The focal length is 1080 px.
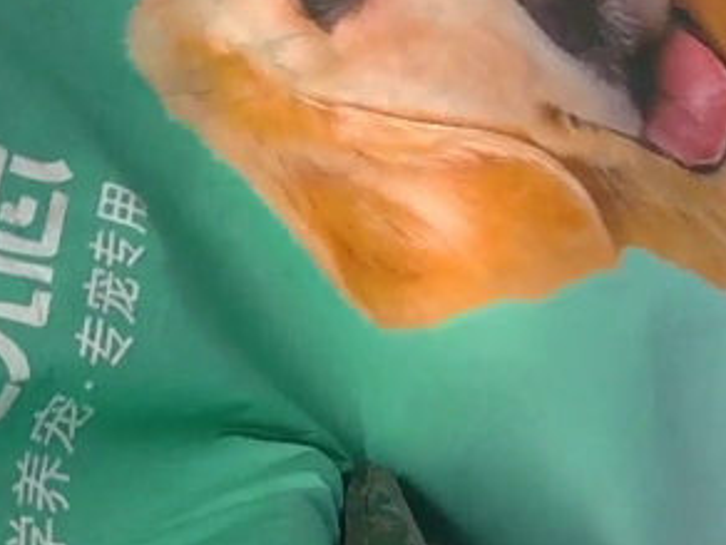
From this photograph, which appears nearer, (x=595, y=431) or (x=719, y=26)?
(x=595, y=431)

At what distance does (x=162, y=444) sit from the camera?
4.62 inches

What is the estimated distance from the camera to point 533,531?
12.1cm

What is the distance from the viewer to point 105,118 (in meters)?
0.128

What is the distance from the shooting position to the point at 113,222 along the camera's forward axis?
12.4cm

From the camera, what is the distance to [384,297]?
0.412 ft

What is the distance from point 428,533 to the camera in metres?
0.125

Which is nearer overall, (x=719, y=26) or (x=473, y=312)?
(x=473, y=312)

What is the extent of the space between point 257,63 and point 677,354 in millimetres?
61

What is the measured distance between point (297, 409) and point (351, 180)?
0.028 meters

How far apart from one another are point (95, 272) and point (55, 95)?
0.074 feet

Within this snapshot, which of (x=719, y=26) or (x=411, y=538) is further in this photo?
(x=719, y=26)

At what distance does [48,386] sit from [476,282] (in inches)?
1.93

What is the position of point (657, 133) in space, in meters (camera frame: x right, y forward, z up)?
(0.038, 0.144, 0.018)

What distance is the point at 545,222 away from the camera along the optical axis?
5.04 inches

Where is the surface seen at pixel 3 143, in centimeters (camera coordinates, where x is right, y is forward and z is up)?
(-4.1, 12.2, 1.4)

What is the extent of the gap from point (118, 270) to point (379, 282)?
0.098 feet

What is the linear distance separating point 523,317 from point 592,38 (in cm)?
4.2

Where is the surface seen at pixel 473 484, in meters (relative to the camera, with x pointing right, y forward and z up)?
(0.013, 0.122, -0.024)

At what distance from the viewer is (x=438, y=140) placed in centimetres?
12.8

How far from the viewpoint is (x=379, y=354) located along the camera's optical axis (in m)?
0.125
